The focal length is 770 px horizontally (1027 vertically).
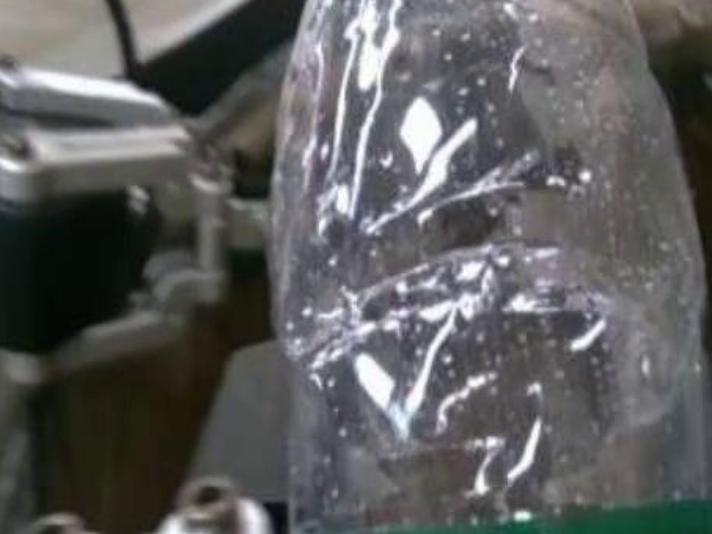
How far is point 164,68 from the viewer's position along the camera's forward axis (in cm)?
85.4

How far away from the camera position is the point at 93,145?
190mm

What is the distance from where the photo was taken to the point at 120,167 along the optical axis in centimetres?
19.2

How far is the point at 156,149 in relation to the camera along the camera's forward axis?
0.642 ft

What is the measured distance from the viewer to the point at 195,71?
2.876 ft

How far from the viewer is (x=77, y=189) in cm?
18.9

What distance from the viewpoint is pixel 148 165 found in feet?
0.639

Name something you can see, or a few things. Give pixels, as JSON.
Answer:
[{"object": "bottle", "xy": [484, 253]}]
